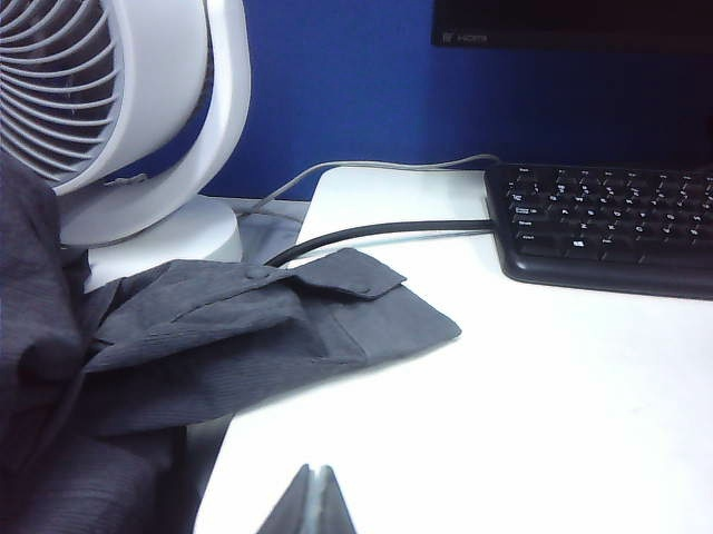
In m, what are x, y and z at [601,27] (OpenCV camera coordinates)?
(0.160, -0.164, 0.346)

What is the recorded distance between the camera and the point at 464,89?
0.489 m

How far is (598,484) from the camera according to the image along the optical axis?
204 mm

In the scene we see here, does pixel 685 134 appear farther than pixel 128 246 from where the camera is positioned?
Yes

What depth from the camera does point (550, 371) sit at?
26.1 cm

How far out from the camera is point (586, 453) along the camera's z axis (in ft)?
0.713

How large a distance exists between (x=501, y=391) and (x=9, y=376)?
0.200 meters

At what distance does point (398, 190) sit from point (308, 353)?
10.35 inches

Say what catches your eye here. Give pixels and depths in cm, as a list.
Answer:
- grey cloth (257, 323): 22.2 cm
- white fan (146, 111): 27.4 cm

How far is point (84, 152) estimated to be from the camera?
0.934 ft

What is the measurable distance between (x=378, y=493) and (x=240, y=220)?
360mm

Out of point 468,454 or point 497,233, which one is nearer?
point 468,454

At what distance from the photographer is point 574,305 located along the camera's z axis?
312 millimetres

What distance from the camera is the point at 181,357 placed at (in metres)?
0.208

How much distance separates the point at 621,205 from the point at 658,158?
0.195 meters

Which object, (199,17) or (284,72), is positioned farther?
(284,72)

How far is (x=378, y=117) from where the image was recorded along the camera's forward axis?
50.6 centimetres

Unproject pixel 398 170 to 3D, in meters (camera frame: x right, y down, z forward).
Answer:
(0.033, -0.100, 0.515)
